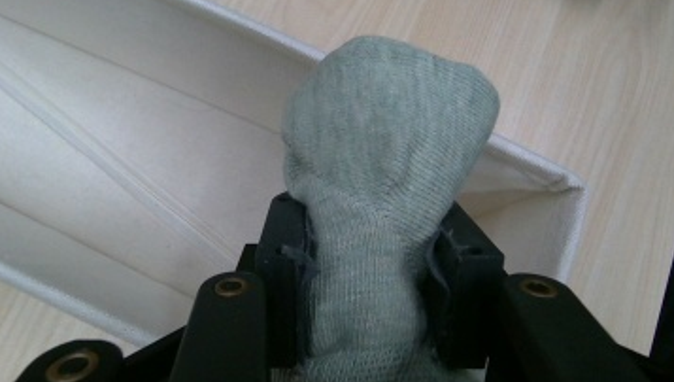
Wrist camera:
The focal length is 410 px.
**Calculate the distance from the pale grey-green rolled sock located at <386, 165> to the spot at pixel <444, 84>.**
about 23 mm

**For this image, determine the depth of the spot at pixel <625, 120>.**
about 257 mm

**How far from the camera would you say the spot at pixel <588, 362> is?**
about 56 mm

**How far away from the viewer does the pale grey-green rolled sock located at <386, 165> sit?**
about 92 mm

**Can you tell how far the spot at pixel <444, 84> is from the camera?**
about 95 mm

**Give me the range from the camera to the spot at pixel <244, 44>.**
about 150 mm

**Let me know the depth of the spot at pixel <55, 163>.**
about 216 mm

